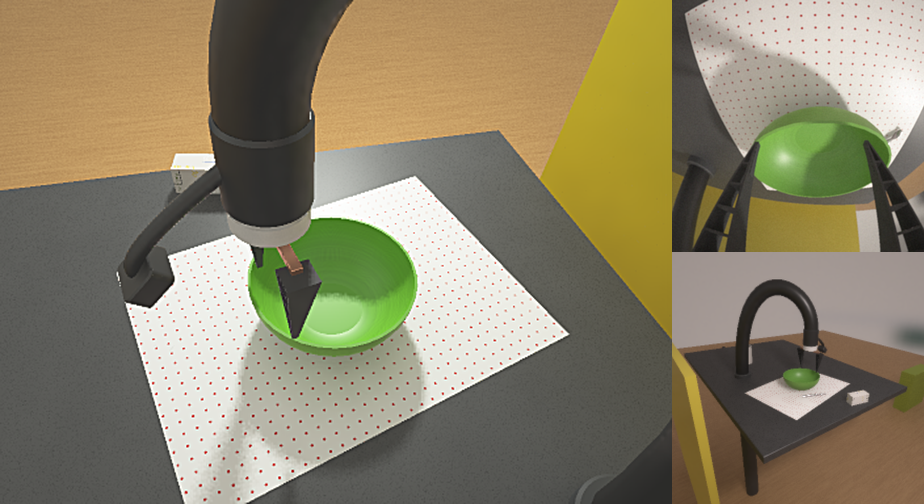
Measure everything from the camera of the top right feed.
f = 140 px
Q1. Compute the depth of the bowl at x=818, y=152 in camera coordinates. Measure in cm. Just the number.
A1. 24

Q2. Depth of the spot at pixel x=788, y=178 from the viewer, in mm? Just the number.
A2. 237

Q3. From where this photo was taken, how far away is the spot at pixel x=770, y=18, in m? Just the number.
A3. 0.11

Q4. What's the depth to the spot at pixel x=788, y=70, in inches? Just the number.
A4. 6

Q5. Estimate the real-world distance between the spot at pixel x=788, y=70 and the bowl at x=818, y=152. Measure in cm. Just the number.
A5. 15

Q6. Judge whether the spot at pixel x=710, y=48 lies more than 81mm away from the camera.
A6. yes

